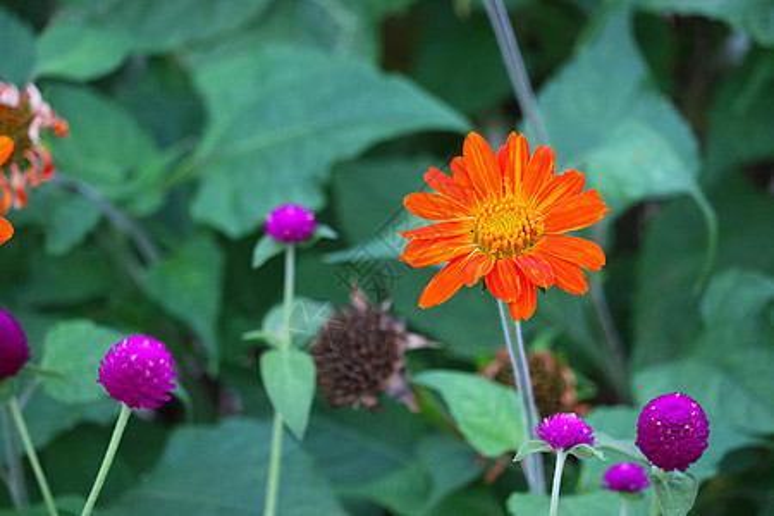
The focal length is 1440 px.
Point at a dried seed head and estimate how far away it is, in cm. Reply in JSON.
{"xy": [363, 355], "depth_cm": 54.4}
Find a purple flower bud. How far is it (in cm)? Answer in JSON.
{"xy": [138, 372], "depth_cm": 41.1}
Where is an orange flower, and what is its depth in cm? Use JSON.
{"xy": [504, 226], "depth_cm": 41.8}
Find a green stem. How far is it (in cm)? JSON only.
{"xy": [525, 399], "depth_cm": 47.0}
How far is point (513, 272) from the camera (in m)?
0.401
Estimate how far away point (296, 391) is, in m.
0.467
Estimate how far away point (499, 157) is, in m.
0.416
